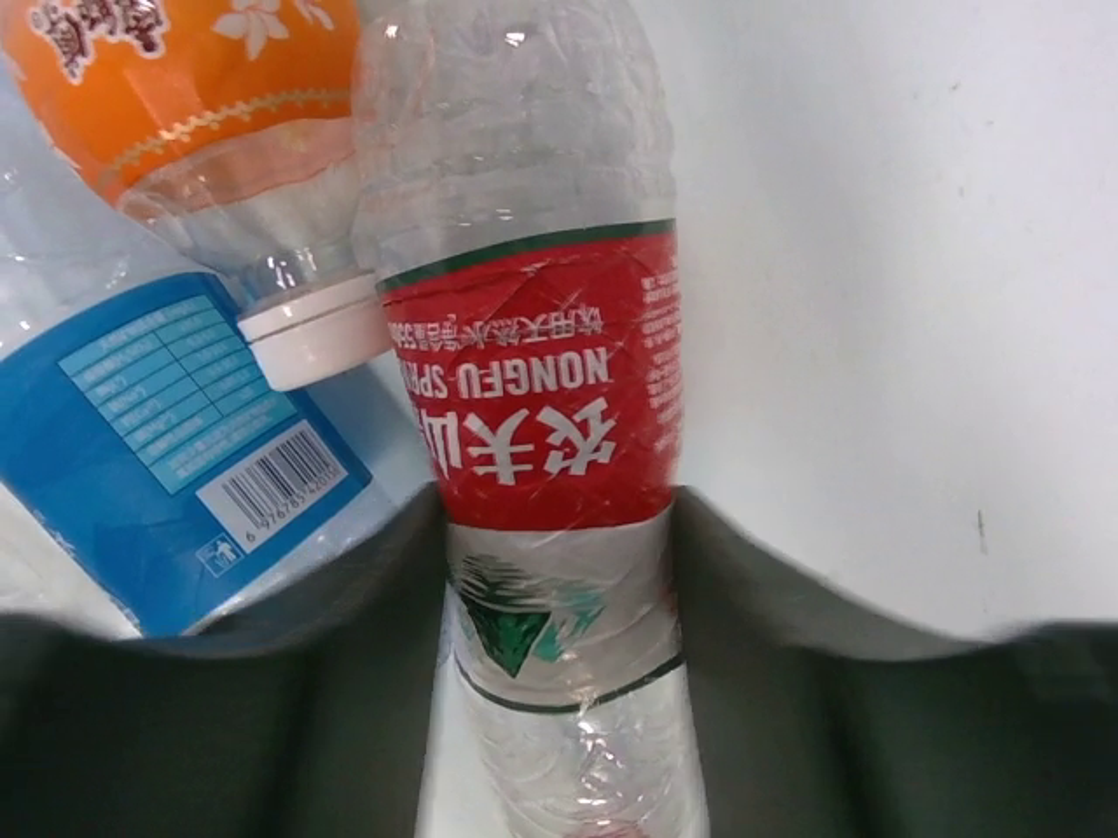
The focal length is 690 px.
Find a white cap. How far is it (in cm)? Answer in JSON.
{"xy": [324, 332], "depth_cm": 14.7}
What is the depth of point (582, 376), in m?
0.12
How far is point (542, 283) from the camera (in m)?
0.12
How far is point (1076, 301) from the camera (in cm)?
16.2
